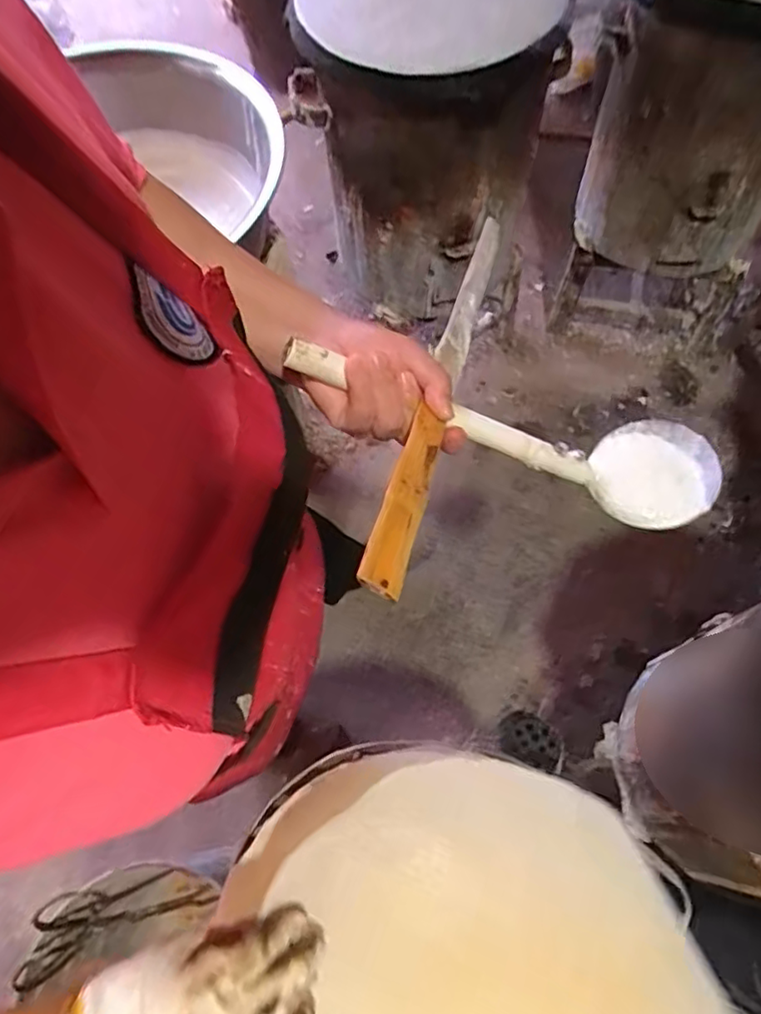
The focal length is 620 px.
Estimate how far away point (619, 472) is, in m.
0.43
